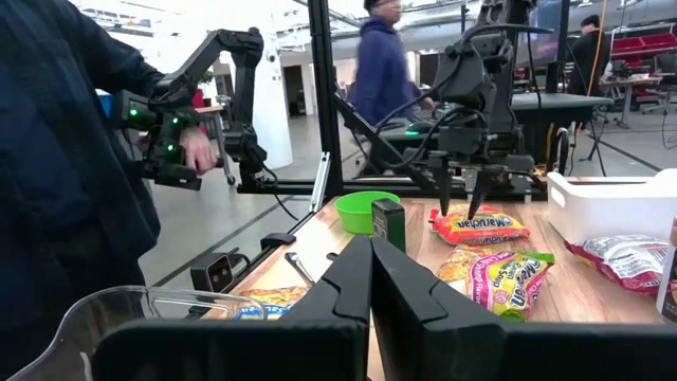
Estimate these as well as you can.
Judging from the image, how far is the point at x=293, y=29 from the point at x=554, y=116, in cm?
386.7 centimetres.
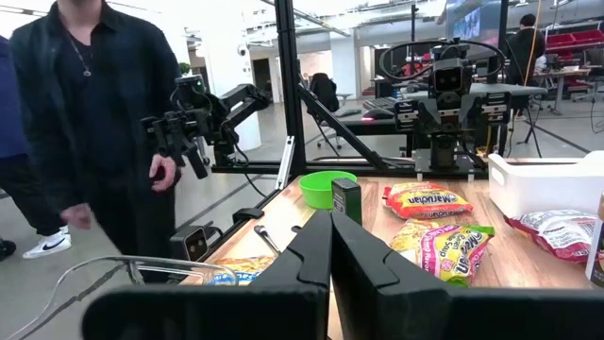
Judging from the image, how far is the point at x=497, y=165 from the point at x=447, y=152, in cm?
17.7 centimetres.
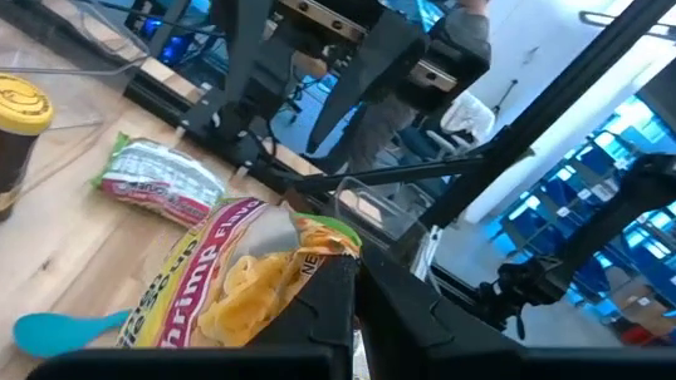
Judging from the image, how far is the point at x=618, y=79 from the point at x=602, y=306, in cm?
253.2 centimetres.
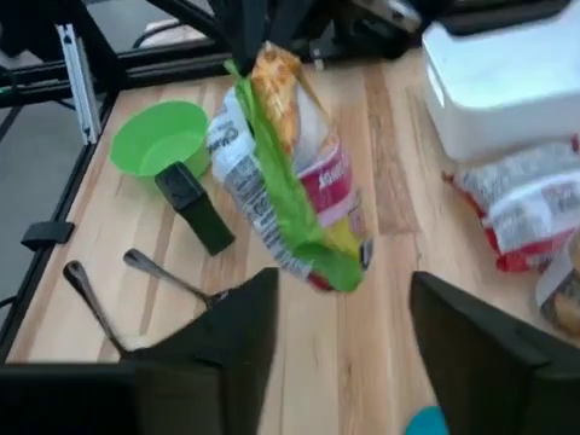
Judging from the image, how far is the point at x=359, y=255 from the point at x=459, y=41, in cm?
37.8 centimetres.
